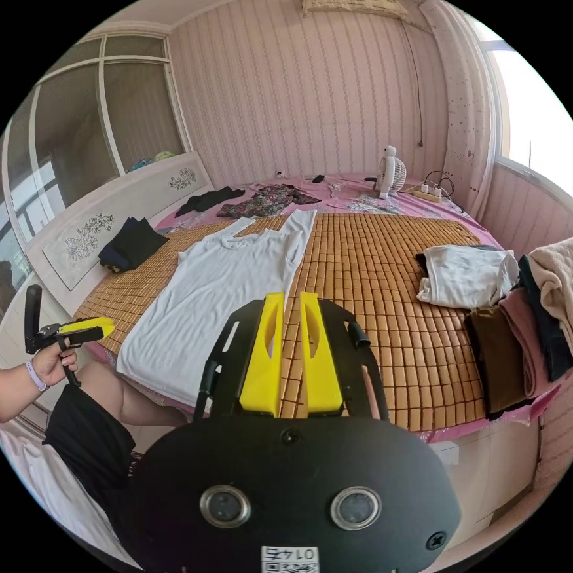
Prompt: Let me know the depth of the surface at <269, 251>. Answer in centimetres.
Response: 61 cm

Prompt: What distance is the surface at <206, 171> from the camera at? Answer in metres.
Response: 1.71 m

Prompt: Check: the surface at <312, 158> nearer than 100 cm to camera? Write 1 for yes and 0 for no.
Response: 0

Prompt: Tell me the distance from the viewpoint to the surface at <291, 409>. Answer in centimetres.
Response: 25 cm

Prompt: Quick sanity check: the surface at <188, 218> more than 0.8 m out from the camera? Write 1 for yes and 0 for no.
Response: 1

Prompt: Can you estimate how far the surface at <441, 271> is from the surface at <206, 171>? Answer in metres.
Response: 2.23 m

